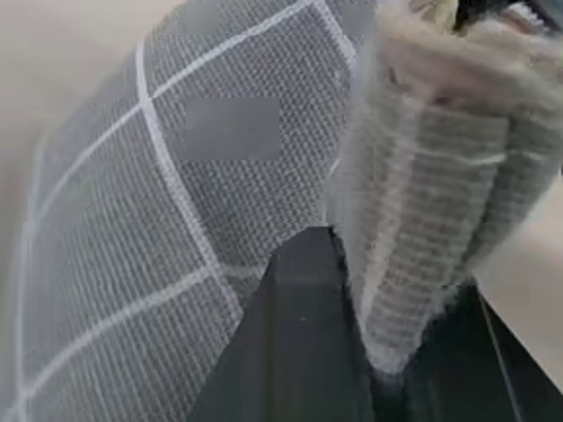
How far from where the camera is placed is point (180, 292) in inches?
4.34

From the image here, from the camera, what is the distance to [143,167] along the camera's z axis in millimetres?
126

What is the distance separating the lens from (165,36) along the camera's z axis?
14.5 centimetres

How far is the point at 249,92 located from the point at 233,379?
0.235 ft

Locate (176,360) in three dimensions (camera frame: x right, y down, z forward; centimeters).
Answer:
(-1.4, 2.0, 10.4)

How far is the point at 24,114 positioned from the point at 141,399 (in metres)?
0.17

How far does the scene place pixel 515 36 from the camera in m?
0.06

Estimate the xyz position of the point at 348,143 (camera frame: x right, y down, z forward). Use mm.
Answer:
(6, -6, 65)

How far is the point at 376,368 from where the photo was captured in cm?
6.8

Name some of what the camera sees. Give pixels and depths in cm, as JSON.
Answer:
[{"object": "grey plaid pouch", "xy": [241, 170], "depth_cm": 11.9}]

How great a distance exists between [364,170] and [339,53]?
0.07 metres

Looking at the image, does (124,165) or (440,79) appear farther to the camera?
(124,165)

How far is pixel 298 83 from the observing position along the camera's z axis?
0.13 meters

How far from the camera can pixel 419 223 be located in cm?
6.2

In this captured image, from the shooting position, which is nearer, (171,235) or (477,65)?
(477,65)

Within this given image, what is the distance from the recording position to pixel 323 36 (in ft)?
0.43
